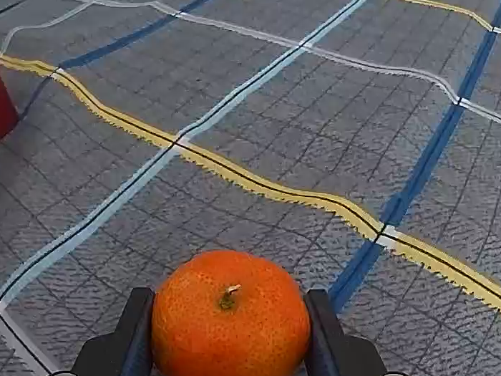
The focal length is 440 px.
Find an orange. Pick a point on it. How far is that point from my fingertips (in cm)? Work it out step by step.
Where the fingertips would meet: pixel (229, 306), depth ≈ 12.9 cm
Orange: pixel (230, 318), depth ≈ 9.6 cm
Ahead = object depth - fingertip depth = 9.6 - 12.9 = -3.3 cm
Right of the fingertips ≈ 0.0 cm
Down from the fingertips ≈ -0.7 cm
Distance = √(ahead² + right² + down²) = √((-3.3)² + 0.0² + (-0.7)²) = 3.4 cm
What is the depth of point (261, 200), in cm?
17.6
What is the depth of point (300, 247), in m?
0.158
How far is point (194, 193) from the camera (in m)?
0.183
